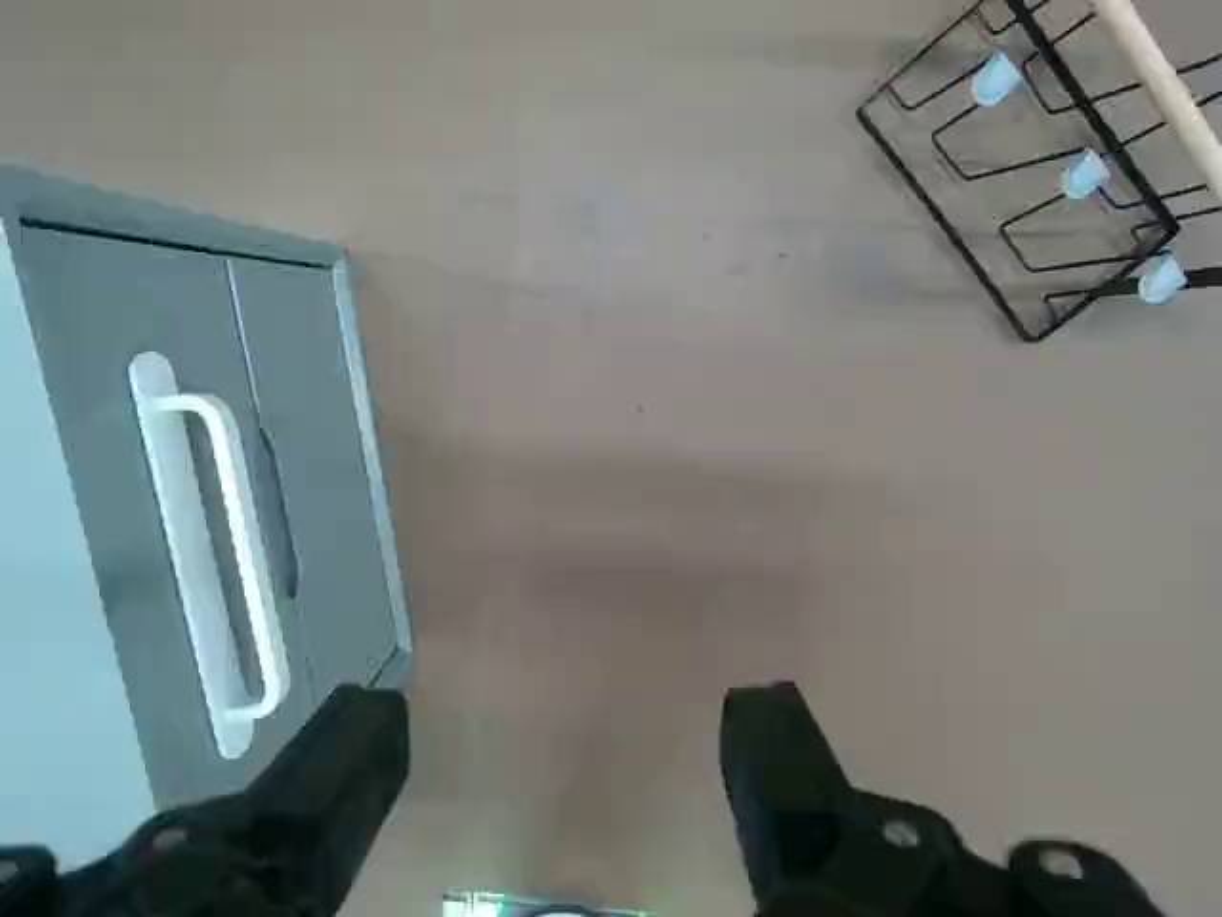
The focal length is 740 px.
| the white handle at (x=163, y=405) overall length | 16.6 cm |
